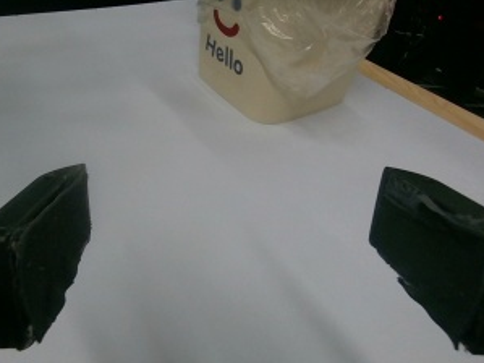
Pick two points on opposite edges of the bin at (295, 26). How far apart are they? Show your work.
Physical size ≈ 17.8 cm
Edge pixels: (199, 48), (369, 48)
Apparent size = 369 - 199 = 170 px
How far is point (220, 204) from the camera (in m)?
0.281
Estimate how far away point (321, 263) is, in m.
0.245
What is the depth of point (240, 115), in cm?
37.9
